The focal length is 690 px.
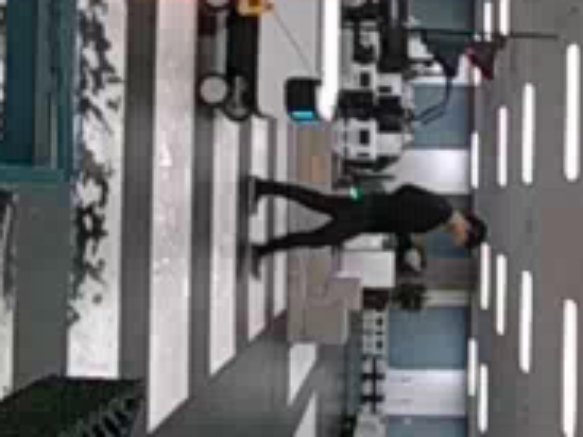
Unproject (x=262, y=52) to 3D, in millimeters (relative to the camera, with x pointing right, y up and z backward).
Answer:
(-140, 887, -3708)

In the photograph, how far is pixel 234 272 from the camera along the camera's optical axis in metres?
4.67

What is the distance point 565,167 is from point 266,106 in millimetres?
3846

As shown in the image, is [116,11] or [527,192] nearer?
[116,11]

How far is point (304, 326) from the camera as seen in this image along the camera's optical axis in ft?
22.42

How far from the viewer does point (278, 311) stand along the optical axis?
6.22 metres

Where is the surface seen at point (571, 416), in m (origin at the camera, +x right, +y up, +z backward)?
(2.541, -1.799, -6.042)

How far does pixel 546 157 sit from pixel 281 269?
128.04 inches

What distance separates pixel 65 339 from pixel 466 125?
1195.5cm

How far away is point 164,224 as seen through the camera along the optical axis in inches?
132.44

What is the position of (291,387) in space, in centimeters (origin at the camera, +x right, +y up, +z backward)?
(3.4, -165.1, -697.5)

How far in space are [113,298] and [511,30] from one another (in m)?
8.18

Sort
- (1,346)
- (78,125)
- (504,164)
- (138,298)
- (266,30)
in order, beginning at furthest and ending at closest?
1. (504,164)
2. (266,30)
3. (138,298)
4. (78,125)
5. (1,346)

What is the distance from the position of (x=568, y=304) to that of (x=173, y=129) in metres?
4.44

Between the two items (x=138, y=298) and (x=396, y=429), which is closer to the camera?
(x=138, y=298)

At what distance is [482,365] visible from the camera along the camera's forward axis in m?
12.11

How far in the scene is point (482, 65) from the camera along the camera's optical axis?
624.2 cm

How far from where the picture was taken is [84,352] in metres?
2.61

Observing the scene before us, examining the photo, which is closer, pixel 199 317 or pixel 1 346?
pixel 1 346

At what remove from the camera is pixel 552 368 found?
6.83 meters

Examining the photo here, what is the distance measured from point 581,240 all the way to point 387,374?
8215mm

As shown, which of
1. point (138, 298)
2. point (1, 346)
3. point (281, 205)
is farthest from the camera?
point (281, 205)

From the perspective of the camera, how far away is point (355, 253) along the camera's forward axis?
11019 mm
